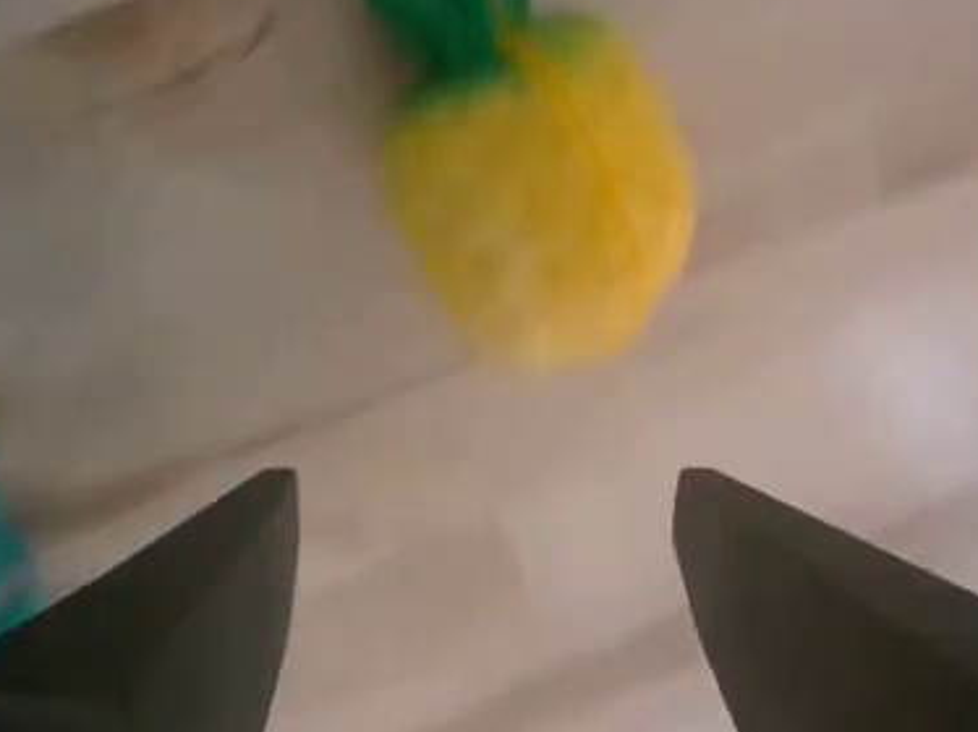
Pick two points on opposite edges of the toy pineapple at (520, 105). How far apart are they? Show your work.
Physical size ≈ 4.1 cm
Opposite edges: (391, 176), (628, 48)
Size in the image = √((628 - 391)² + (176 - 48)²) = 269 px
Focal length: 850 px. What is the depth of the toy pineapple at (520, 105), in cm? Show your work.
Depth = focal length × physical size / size in the image = 850 × 4.1 / 269 = 13.0 cm
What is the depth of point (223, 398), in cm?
17.7
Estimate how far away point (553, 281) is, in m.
0.129
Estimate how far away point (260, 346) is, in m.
0.172
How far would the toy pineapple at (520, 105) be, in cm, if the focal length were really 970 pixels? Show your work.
Depth = focal length × physical size / size in the image = 970 × 4.1 / 269 = 14.8 cm
